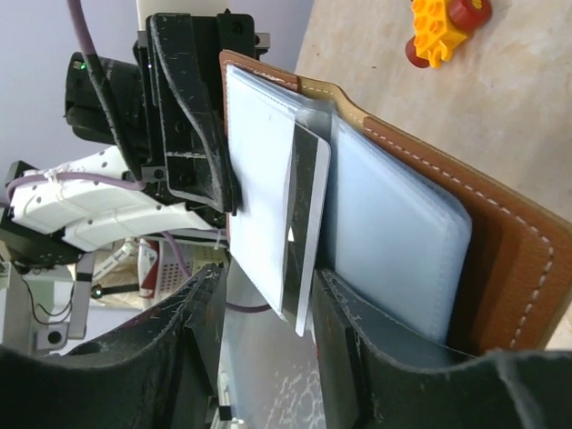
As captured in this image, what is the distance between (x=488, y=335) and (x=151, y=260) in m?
0.869

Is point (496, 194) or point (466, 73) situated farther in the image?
point (466, 73)

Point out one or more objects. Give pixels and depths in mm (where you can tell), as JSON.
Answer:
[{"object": "grey card", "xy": [311, 204], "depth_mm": 127}, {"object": "clear sleeve", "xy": [255, 177]}]

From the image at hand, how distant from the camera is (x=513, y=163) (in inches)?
9.67

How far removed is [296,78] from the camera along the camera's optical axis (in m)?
0.131

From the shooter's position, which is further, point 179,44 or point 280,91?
point 179,44

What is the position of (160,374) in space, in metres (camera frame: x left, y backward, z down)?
(0.020, -0.063, 0.026)

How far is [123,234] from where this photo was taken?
1.582ft

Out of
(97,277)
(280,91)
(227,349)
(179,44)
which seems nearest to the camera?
(280,91)

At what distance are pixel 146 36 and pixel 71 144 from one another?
0.527 meters

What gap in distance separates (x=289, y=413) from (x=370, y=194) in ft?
1.535

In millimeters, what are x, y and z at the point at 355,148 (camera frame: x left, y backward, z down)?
(-19, -108, -18)

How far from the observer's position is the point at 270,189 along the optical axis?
0.150 meters

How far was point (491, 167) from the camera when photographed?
0.261m

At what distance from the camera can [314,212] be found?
0.417 feet

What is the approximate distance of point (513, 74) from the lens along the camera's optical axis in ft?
0.832

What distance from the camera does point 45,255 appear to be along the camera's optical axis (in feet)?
1.601

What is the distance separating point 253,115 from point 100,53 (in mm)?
586
